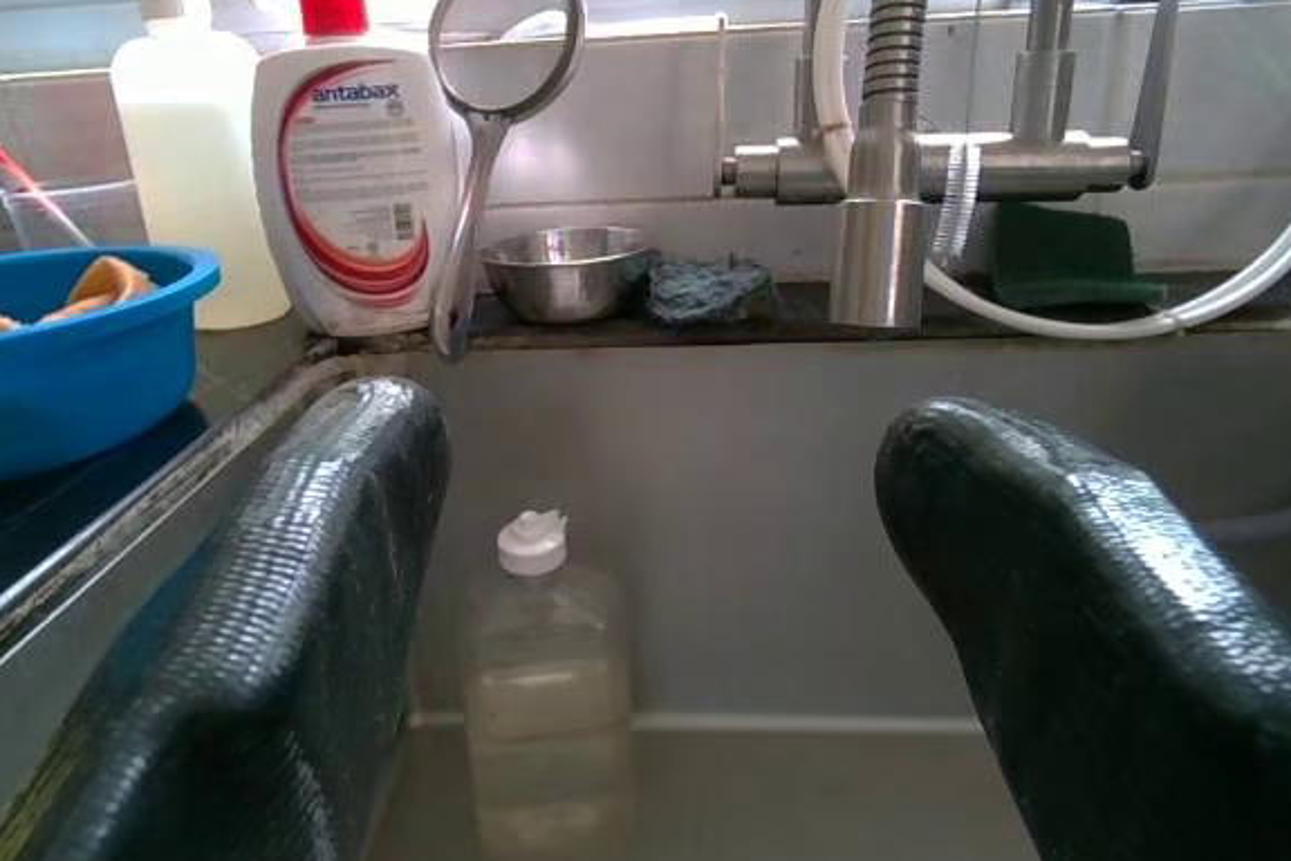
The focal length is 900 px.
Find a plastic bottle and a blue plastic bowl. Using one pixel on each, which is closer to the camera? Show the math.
Plastic bottle: pixel (545, 642), depth ≈ 39.2 cm
Blue plastic bowl: pixel (32, 400), depth ≈ 27.2 cm
Comparison: 27.2 < 39.2
Answer: blue plastic bowl
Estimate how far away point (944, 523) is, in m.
0.09
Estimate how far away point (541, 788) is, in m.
0.41
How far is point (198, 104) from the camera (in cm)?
40.8
